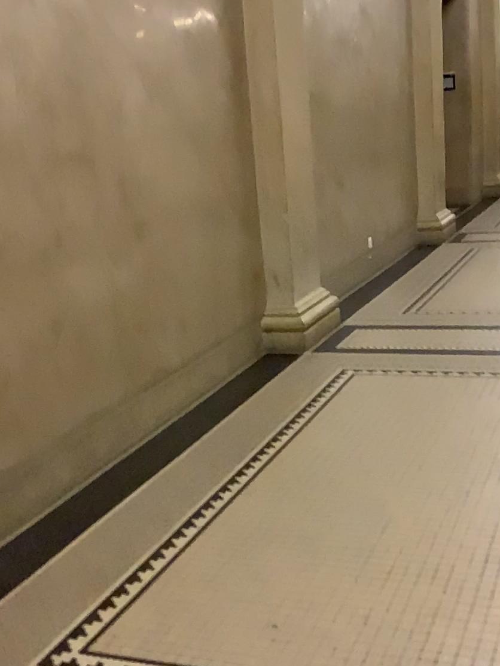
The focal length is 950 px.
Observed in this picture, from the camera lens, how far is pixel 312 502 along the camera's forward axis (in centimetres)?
343

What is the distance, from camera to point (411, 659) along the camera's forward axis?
7.87ft

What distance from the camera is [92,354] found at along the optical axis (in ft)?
12.8

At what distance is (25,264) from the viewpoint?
3.46 meters

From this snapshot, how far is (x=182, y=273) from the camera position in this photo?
465 cm

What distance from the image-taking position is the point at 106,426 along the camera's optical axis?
158 inches

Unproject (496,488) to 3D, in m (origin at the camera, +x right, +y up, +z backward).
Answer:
(0.89, -0.56, -3.41)

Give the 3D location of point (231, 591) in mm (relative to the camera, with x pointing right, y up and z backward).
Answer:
(-54, -773, -2824)

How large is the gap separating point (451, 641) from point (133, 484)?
1684mm

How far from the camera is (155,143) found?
172 inches

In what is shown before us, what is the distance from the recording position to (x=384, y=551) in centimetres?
300

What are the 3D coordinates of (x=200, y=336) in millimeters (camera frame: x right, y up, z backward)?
(-252, -19, -4846)

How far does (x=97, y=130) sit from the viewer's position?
12.8 feet
